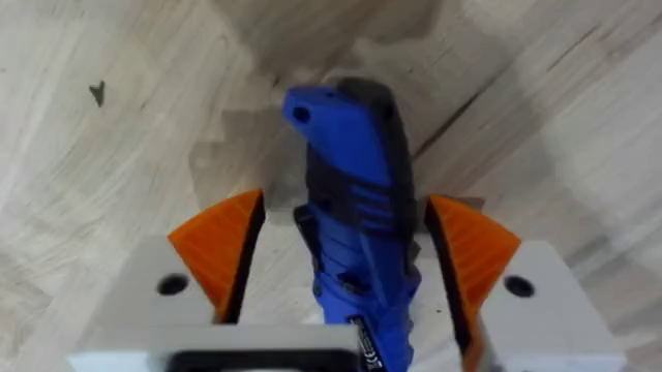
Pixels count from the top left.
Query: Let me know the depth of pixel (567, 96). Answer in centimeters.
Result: The camera is 17.0cm from pixel (567, 96).
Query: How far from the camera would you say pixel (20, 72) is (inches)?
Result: Its depth is about 6.7in.
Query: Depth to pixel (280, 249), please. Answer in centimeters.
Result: It's about 22.3cm away.
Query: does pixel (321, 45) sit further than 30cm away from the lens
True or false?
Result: False
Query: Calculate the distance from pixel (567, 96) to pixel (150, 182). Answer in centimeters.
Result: They're about 20.7cm apart.
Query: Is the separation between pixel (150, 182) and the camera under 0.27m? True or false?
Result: True
